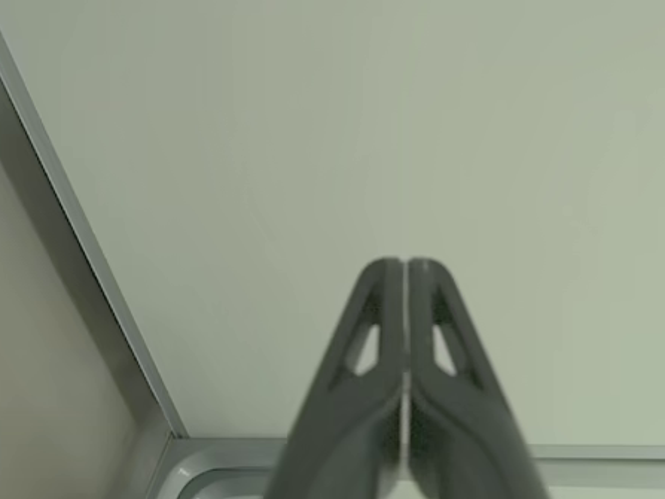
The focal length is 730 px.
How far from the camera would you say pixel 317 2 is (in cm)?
55.5

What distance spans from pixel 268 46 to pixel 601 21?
0.259m

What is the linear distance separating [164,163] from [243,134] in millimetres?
86

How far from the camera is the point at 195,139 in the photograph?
2.144ft

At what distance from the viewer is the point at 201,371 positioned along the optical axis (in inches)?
33.50

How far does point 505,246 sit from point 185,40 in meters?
0.334

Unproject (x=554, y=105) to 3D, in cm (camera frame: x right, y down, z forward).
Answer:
(17.9, -11.7, 56.8)

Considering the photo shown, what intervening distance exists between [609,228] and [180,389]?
0.527 metres

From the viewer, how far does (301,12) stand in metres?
0.562

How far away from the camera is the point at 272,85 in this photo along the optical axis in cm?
60.7

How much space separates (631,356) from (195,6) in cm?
53.5

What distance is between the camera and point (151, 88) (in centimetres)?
63.0

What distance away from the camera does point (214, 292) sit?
0.767 m

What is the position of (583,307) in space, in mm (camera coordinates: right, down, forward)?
(248, 56, 695)

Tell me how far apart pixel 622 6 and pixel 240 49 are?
0.976 ft

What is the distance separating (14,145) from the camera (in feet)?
2.491

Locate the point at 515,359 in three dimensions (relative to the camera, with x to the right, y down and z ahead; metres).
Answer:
(0.194, 0.115, 0.750)

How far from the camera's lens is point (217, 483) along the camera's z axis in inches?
37.66
